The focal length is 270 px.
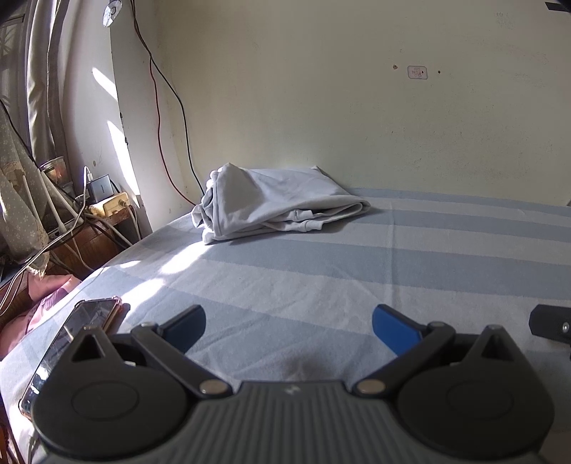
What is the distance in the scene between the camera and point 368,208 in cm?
34.7

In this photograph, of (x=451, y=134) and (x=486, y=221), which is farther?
(x=451, y=134)

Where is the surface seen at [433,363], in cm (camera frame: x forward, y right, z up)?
(7.1, 4.5, -3.8)

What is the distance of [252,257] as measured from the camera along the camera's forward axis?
28.4 cm

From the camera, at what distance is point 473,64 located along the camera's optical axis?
0.911ft

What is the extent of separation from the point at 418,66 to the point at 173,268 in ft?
1.53

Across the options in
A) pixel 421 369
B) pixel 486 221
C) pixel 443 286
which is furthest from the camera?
pixel 486 221

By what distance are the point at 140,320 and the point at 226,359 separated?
0.11 metres

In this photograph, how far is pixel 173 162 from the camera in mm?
584

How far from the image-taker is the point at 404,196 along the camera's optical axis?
39.5 cm

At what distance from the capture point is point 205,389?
5.8 cm

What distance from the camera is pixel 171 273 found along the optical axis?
276 mm

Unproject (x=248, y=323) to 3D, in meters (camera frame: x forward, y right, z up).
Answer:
(0.194, -0.033, -0.059)

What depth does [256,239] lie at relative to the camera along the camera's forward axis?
322 millimetres

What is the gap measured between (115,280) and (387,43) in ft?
1.75

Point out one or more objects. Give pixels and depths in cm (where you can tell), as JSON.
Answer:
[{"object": "phone", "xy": [82, 317], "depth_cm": 20.2}, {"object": "bedside stand", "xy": [95, 244], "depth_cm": 44.3}, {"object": "folded light grey garment", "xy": [274, 202]}, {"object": "wall", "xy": [357, 107], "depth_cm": 40.4}, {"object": "striped bed", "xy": [392, 272], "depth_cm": 22.1}]

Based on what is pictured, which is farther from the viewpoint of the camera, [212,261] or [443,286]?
[212,261]

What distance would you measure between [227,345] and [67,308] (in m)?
0.24
